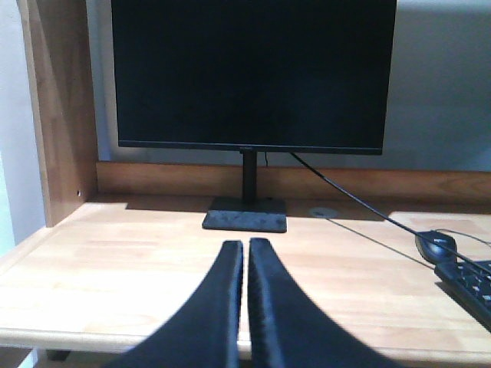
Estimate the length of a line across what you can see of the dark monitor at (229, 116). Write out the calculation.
True size ≈ 52.8 cm
Edge pixels: (116, 116), (385, 116)
Size in pixels = 385 − 116 = 269 px
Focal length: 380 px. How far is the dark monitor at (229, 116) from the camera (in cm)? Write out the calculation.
Depth = focal length × true size / size in pixels = 380 × 52.8 / 269 = 74.6 cm
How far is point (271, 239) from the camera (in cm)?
71.9
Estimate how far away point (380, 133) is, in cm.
74.1
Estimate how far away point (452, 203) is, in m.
0.930
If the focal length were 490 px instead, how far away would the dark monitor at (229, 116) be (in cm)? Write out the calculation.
Depth = focal length × true size / size in pixels = 490 × 52.8 / 269 = 96.2 cm
